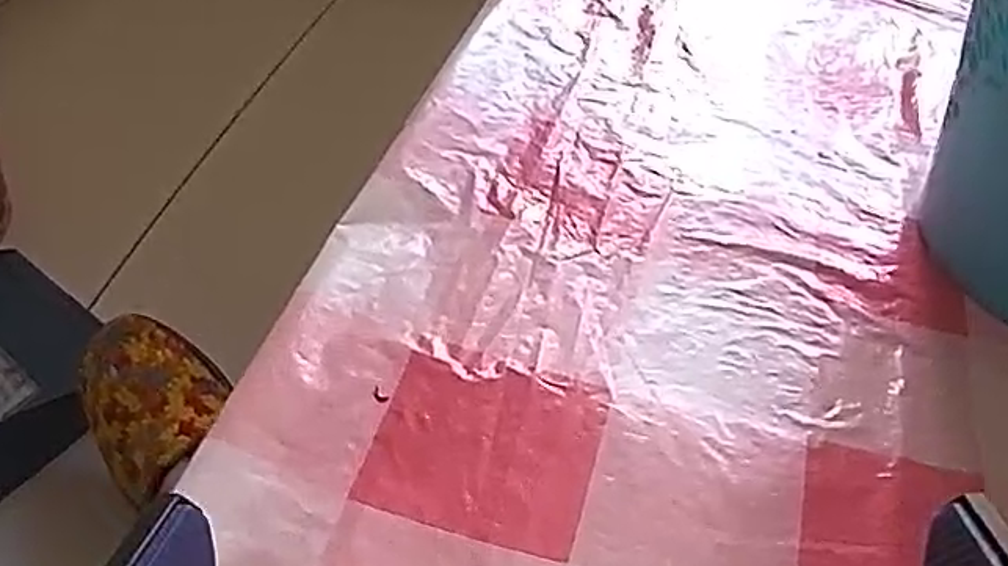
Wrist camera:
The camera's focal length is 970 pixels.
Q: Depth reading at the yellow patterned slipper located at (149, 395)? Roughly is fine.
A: Approximately 621 millimeters.
